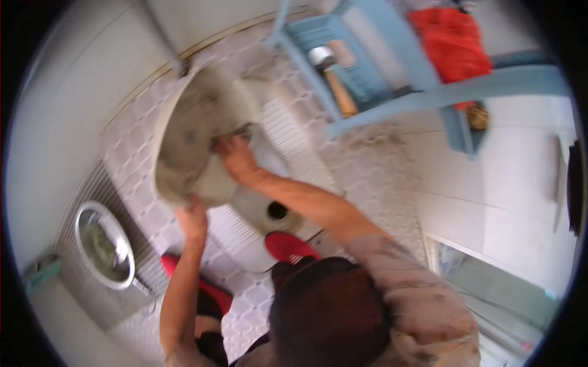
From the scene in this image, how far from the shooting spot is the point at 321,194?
1.136 feet

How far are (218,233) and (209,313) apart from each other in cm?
23.1

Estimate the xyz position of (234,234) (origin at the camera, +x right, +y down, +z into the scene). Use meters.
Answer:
(-0.162, 0.127, 0.487)

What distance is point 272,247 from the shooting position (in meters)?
0.494

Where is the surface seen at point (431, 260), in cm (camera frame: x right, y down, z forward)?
(77.5, 40.8, 79.3)

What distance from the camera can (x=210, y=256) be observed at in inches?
18.47

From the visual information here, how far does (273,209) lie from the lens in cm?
64.2

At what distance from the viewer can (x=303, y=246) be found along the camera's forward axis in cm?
49.5

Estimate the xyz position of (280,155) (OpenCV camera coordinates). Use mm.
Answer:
(-36, -87, 503)

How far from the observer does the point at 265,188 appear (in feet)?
1.336

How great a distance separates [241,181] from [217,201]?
3.18 inches

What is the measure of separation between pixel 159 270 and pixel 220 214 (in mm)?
388

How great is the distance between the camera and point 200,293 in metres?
0.396

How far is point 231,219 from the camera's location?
1.599ft

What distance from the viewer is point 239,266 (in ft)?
1.589

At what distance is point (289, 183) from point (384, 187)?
0.373m

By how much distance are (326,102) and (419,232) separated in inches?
29.99
